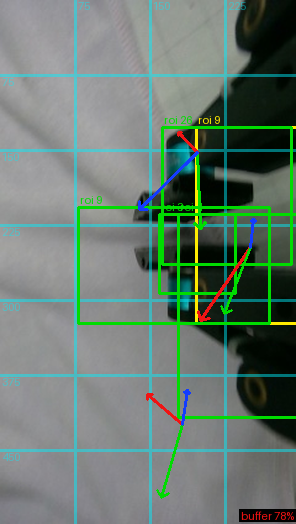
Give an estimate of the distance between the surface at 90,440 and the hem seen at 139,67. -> 7.5 inches
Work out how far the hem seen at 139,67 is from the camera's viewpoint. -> 4.8 inches
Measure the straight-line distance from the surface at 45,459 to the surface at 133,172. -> 6.9 inches
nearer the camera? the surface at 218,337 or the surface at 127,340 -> The surface at 218,337
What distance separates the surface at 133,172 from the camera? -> 4.9 inches
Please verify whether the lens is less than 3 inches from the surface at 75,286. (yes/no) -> No
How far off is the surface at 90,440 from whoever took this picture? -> 5.7 inches
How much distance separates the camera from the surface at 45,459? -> 6.4 inches
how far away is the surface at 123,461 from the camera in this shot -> 5.4 inches
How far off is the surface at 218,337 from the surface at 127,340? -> 2.8 inches
